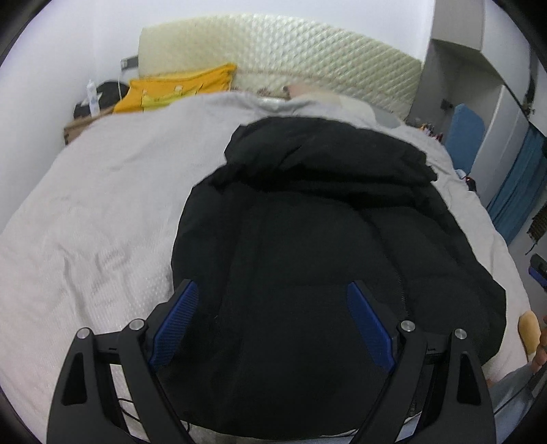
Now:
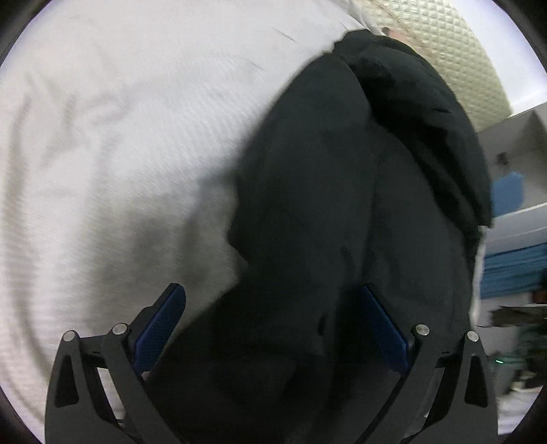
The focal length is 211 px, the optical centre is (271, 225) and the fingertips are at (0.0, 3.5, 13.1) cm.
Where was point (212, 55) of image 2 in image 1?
[159, 210]
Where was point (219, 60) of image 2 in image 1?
[163, 211]
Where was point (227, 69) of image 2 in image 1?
[168, 215]
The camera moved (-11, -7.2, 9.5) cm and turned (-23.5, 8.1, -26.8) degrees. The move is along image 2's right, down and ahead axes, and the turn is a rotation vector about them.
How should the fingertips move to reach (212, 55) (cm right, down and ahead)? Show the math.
In image 1: (159, 210)
Lens distortion: too large to triangulate
Estimated depth ≈ 13.7 cm
Right of the camera ≈ -5.2 cm
Down from the camera ≈ -15.2 cm
From the fingertips = (right, down, depth) − fingertips = (-5.2, -15.2, 13.7) − (0.0, 3.5, 13.1) = (-5.2, -18.7, 0.6) cm
Between the fingers? no
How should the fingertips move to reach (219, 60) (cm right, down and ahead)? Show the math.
In image 1: (163, 211)
Lens distortion: too large to triangulate
Estimated depth ≈ 13.9 cm
Right of the camera ≈ -4.5 cm
Down from the camera ≈ -14.5 cm
From the fingertips = (right, down, depth) − fingertips = (-4.5, -14.5, 13.9) − (0.0, 3.5, 13.1) = (-4.5, -18.0, 0.8) cm
Between the fingers? no
